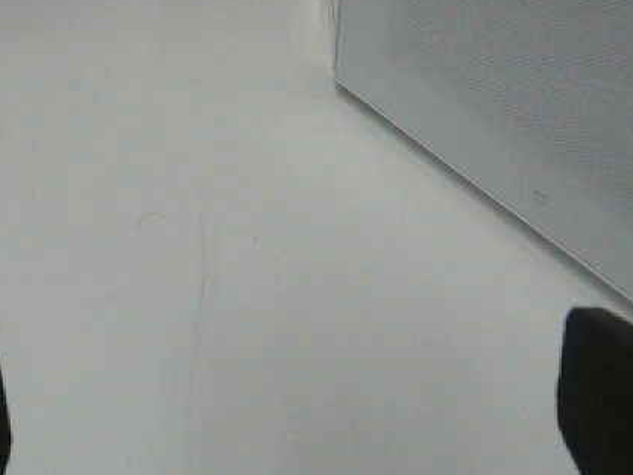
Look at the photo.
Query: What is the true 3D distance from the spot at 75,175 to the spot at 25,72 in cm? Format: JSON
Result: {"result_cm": 12.4}
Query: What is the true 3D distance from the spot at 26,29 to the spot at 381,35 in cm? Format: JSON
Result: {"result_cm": 30.3}
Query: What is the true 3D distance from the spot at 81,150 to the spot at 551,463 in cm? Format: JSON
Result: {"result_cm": 35.2}
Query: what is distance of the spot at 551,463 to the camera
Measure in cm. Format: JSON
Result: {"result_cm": 38.8}
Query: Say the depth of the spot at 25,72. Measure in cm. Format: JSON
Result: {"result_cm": 56.4}
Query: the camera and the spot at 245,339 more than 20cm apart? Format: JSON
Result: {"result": true}
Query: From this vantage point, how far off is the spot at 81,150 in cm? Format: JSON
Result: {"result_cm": 51.3}
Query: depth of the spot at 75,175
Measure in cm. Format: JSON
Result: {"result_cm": 49.9}
